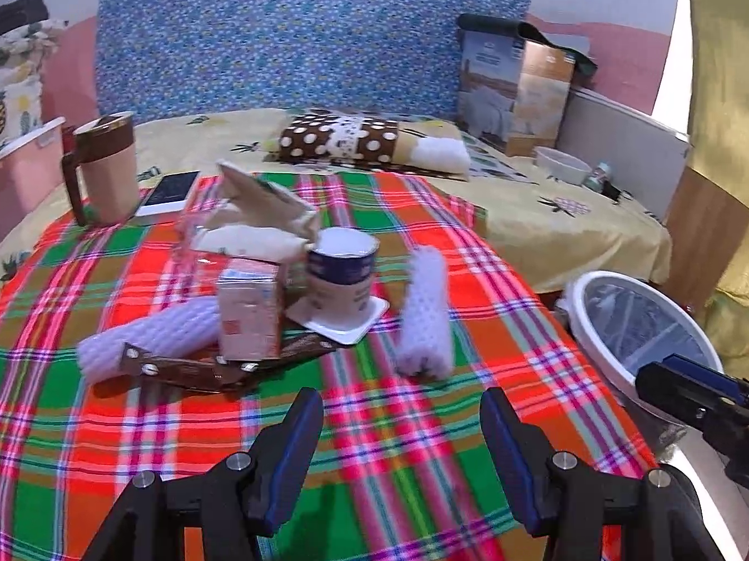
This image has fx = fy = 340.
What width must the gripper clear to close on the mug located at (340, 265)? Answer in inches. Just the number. 1.8
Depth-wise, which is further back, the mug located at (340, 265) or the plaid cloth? mug
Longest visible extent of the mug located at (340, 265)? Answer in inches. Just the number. 2.8
